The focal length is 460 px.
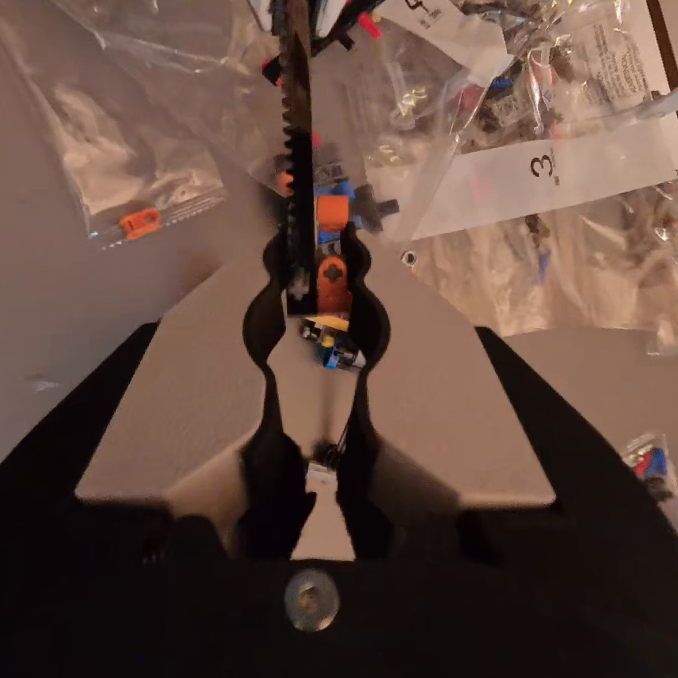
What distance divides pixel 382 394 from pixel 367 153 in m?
0.19

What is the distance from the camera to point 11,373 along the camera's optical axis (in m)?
0.17

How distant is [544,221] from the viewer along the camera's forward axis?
27.9 cm

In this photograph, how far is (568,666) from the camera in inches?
2.00

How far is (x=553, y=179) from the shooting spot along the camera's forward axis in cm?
26.8

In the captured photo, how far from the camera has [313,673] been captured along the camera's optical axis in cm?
4.9

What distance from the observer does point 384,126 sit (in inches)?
9.32

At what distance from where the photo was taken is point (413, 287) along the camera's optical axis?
106mm

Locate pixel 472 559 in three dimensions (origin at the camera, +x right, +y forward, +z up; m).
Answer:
(0.018, 0.068, -0.029)

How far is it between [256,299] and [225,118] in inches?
5.69

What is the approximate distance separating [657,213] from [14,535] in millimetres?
361

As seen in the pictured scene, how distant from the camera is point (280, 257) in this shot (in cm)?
11.7

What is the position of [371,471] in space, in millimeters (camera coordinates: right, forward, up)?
(5, 76, -20)

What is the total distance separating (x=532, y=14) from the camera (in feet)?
0.77

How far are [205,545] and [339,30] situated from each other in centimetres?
21.6

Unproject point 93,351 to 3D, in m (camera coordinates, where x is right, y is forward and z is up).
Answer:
(-0.097, 0.181, -0.003)
